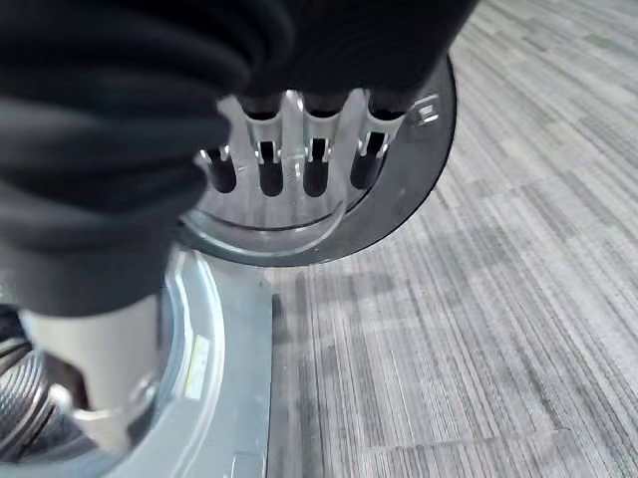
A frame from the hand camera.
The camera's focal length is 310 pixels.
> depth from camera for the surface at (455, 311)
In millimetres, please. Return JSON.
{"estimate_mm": 604}
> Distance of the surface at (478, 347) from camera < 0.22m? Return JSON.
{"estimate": false}
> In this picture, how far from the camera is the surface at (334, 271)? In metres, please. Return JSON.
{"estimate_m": 0.74}
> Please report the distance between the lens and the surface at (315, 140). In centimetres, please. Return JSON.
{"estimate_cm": 17}
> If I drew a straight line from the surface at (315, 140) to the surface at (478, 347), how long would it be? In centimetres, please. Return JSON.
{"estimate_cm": 53}
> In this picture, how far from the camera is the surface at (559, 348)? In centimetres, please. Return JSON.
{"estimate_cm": 51}
